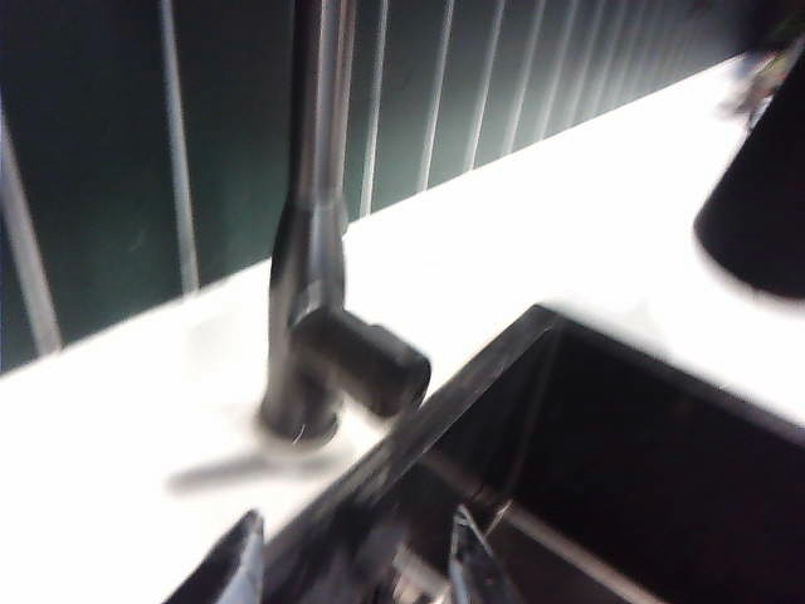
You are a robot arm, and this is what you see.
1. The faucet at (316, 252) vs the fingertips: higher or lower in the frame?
higher
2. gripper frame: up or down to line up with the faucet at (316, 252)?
down
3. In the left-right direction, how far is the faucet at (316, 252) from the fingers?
left 3.8 centimetres
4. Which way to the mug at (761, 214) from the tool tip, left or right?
right
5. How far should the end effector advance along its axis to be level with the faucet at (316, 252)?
17.9 centimetres
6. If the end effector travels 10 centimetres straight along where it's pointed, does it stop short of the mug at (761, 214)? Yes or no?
yes
